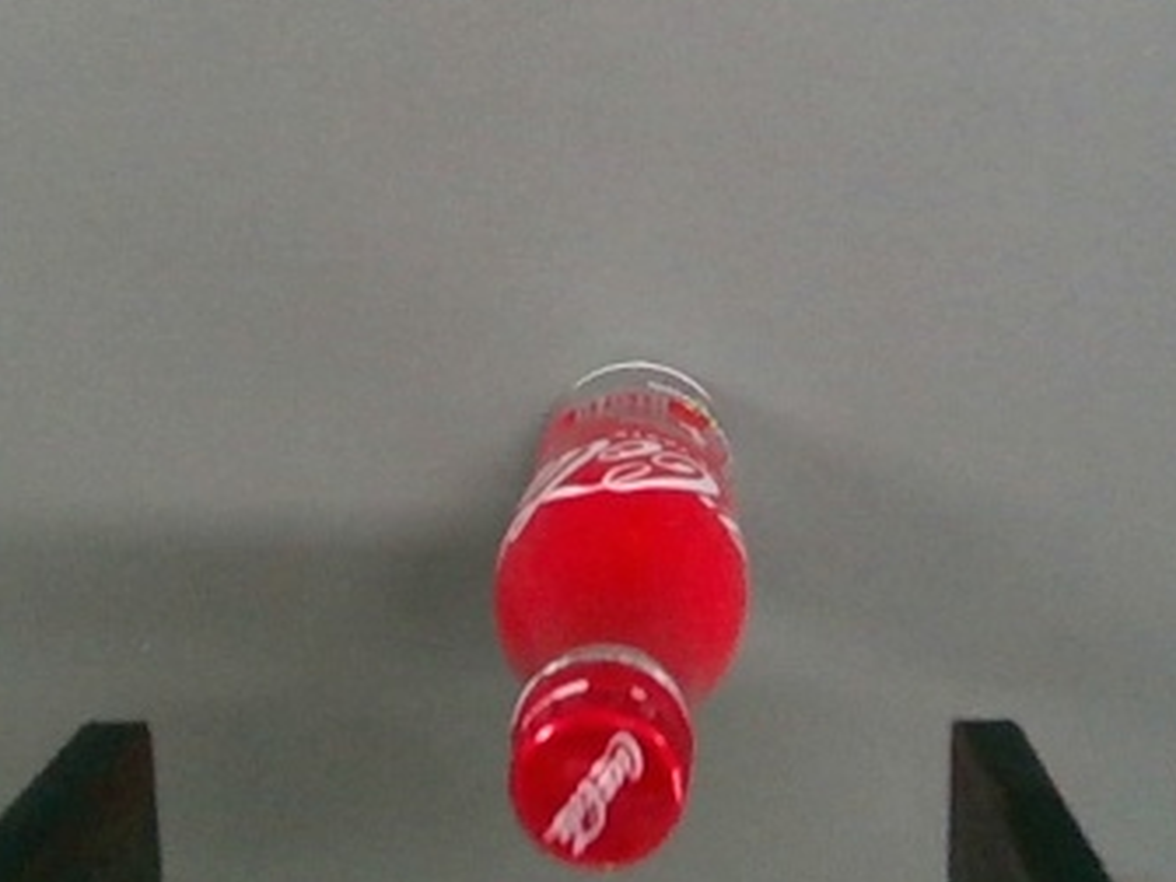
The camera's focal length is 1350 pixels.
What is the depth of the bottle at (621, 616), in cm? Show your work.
Actual span ≈ 4.8 cm
Edges: (498, 616), (743, 616)
Apparent span = 743 - 498 = 245 px
Distance from the camera = focal length · actual span / apparent span = 1350 · 4.8 / 245 = 26.4 cm
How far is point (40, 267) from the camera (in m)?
0.379
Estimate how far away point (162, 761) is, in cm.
39.9
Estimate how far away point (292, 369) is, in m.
0.383
